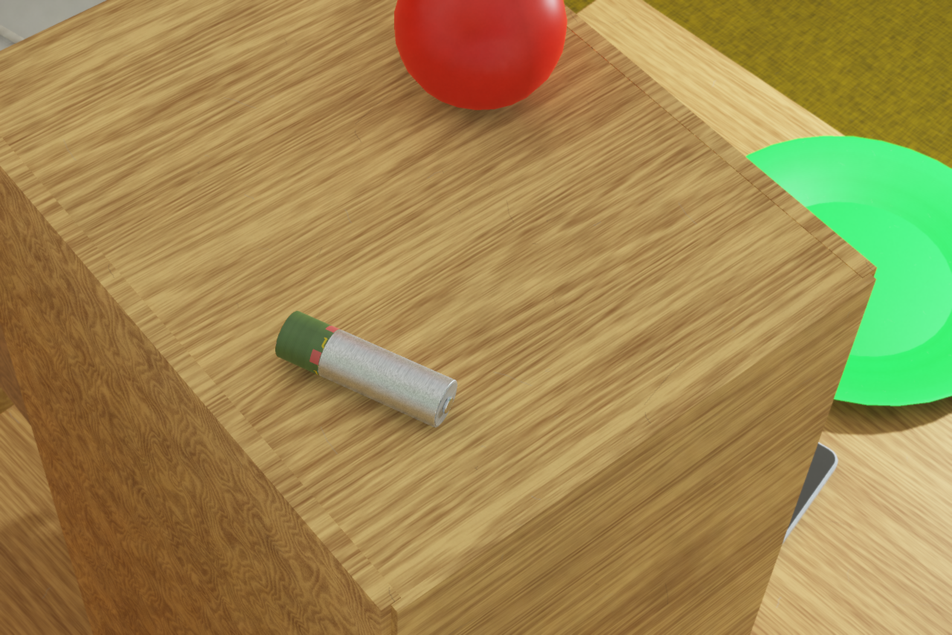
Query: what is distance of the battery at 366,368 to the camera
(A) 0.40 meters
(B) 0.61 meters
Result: (B)
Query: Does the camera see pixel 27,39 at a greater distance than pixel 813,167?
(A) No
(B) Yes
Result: (A)
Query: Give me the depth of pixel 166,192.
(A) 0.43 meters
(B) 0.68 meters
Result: (B)
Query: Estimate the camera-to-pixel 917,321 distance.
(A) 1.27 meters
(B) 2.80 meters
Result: (A)
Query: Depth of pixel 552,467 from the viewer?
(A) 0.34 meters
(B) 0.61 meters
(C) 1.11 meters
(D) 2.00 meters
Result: (B)
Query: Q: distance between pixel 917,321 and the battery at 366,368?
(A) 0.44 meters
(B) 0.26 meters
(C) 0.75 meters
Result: (C)
